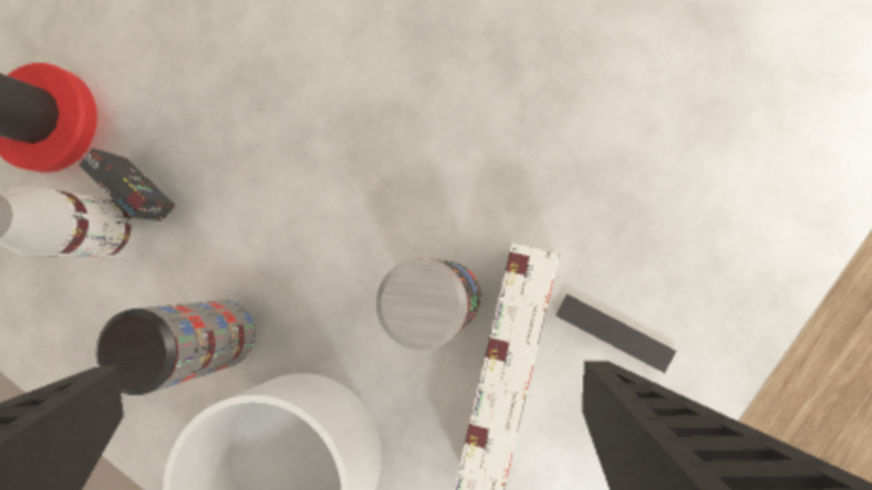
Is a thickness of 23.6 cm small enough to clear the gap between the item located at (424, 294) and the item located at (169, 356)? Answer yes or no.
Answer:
no
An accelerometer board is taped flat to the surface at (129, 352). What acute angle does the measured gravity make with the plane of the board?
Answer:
about 90°
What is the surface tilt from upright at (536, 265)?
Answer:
about 90°
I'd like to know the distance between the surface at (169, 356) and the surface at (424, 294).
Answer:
about 16.0 cm
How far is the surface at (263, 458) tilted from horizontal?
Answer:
about 0°
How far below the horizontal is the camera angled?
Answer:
about 82°
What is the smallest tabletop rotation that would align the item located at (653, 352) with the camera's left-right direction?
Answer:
about 28°
